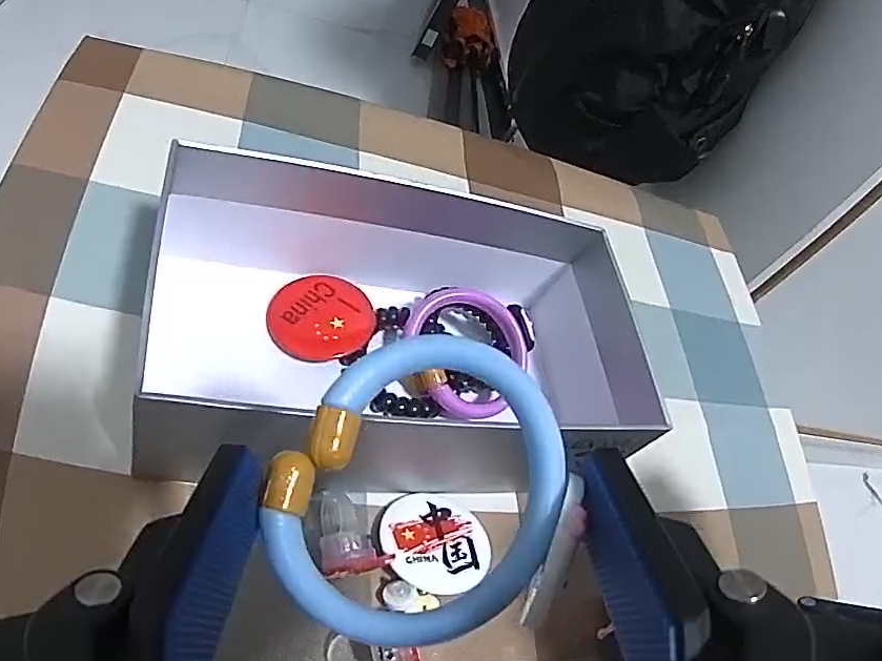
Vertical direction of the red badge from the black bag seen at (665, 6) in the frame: down
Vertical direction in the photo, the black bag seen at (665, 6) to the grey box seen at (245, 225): down.
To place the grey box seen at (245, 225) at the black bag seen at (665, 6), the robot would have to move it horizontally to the right in the image.
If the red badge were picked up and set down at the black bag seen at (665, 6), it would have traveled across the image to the right.
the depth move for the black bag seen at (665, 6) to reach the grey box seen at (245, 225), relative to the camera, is closer
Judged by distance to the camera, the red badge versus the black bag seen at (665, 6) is closer.
